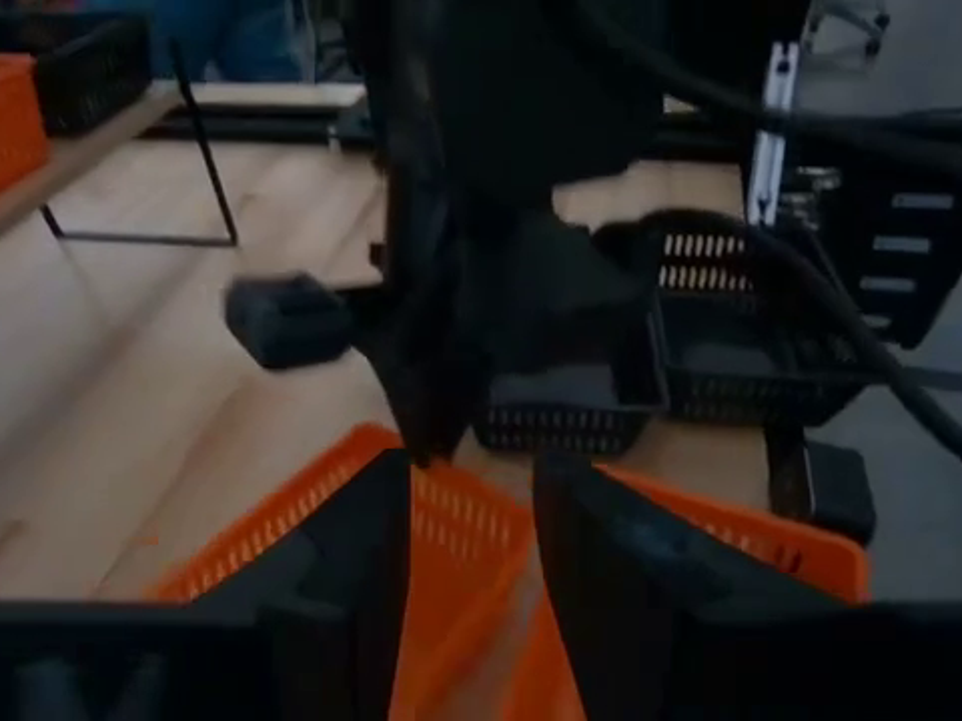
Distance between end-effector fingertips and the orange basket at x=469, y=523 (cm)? around 24.0 cm
